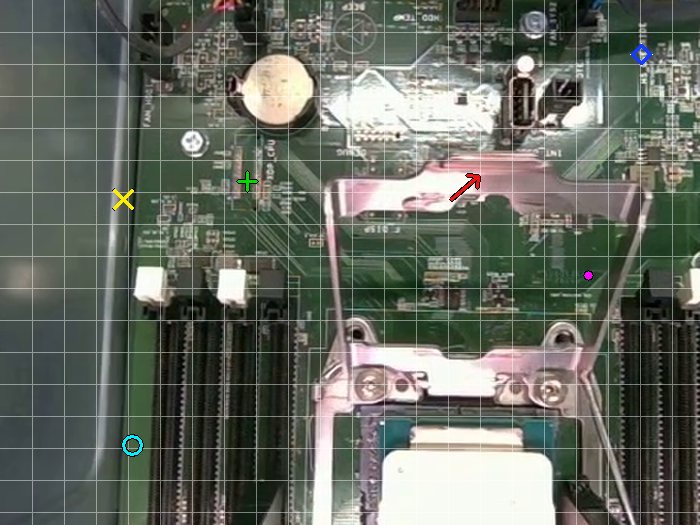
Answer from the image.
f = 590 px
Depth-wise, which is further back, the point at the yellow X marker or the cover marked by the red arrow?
the point at the yellow X marker
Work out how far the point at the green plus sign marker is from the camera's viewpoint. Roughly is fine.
166mm
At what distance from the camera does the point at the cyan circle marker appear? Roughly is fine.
161mm
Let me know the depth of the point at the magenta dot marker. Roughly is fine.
156mm
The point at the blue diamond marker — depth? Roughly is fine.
159mm
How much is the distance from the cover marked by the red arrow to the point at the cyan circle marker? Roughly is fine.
117mm
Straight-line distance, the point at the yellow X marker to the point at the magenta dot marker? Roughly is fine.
128mm
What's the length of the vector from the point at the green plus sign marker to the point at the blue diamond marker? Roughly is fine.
116mm
